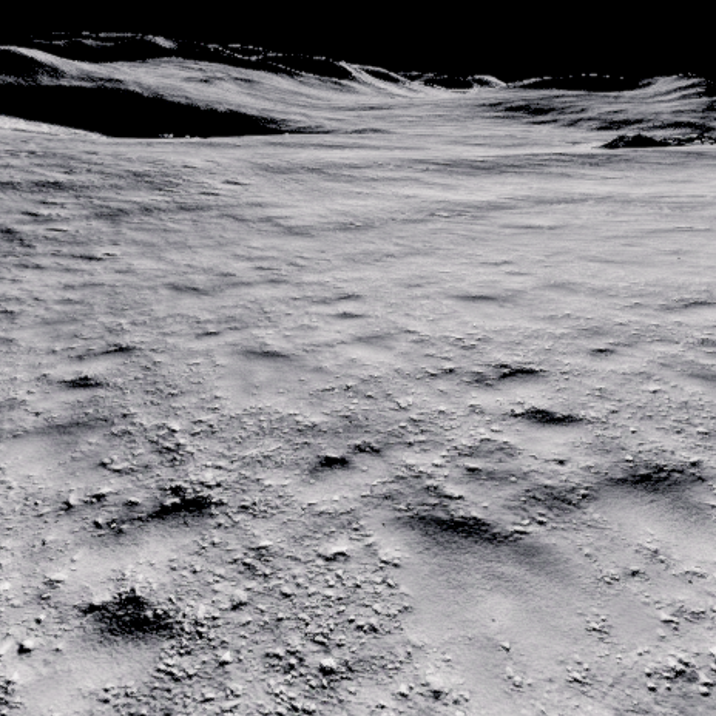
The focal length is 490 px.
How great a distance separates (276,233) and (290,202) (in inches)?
226

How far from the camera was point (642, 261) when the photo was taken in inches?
421

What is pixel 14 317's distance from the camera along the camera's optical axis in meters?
9.16

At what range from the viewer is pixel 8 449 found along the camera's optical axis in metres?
5.32

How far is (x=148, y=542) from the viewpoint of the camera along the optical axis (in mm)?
4017

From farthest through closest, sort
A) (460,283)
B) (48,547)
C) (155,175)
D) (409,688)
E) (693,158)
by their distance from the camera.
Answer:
1. (693,158)
2. (155,175)
3. (460,283)
4. (48,547)
5. (409,688)

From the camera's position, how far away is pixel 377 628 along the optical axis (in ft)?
10.5

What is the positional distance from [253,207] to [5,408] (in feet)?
48.3

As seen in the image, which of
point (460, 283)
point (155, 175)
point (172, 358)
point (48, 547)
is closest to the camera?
point (48, 547)

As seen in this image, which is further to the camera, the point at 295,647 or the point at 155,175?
the point at 155,175

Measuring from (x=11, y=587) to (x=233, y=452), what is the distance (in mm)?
1982

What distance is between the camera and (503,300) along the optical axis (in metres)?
8.78

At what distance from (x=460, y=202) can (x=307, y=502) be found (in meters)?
18.9

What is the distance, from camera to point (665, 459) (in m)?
4.50

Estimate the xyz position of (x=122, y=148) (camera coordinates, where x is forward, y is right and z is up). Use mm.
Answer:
(58232, -28339, 25322)

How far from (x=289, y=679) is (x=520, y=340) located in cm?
543

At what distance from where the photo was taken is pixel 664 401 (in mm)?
5371

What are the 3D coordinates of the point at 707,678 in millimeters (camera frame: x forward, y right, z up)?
(2799, 1914, -1742)

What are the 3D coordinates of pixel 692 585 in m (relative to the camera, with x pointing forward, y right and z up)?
(3.32, 2.19, -1.48)

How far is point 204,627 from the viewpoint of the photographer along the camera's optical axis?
330cm

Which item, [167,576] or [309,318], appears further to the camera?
[309,318]

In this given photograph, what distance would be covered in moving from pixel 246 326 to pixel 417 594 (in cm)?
577

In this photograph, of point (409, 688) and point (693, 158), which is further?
point (693, 158)
